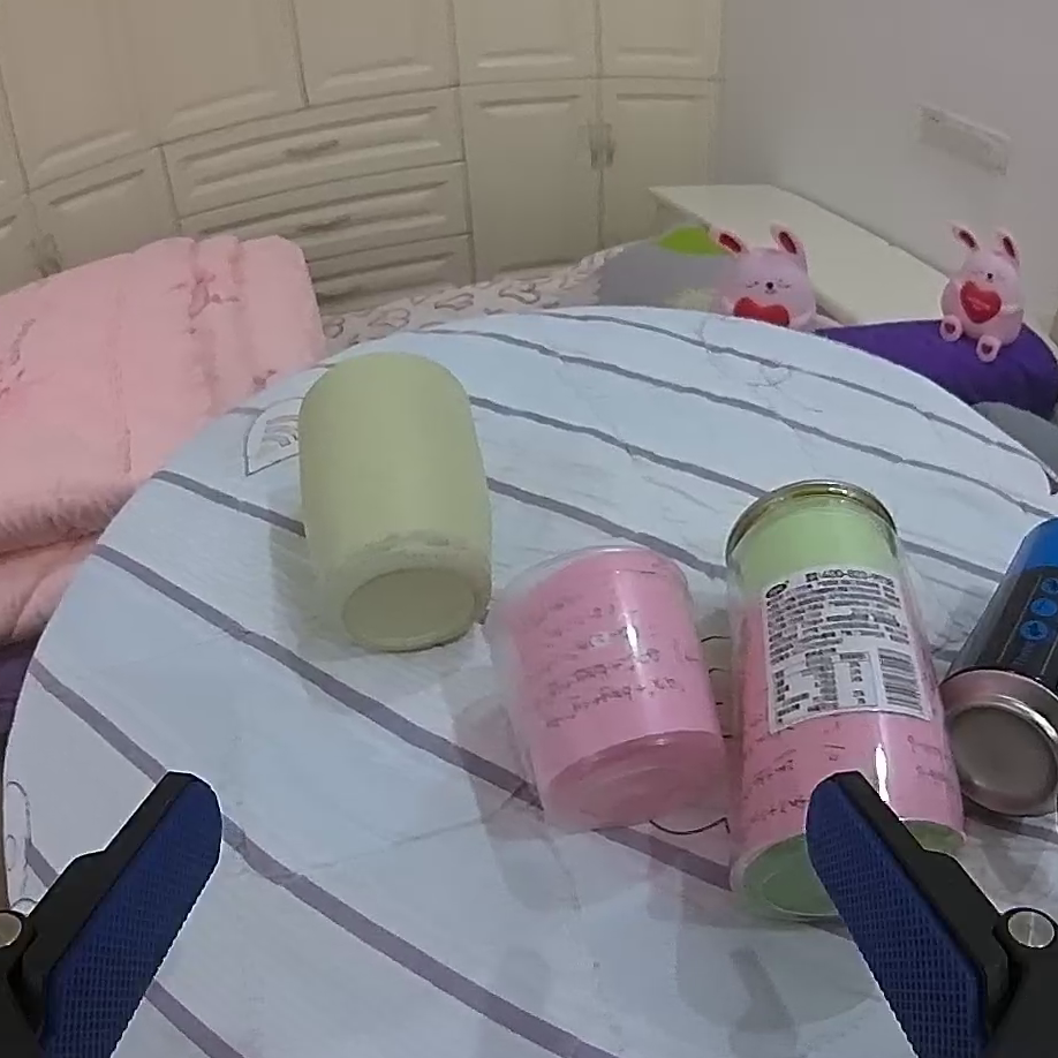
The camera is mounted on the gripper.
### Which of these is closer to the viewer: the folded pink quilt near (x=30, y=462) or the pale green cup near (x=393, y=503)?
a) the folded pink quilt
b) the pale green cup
b

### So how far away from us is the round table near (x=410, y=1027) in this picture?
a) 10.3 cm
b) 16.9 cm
b

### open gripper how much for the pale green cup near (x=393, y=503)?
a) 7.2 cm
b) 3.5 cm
a

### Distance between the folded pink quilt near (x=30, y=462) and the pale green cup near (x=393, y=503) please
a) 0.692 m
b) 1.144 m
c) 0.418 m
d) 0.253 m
a

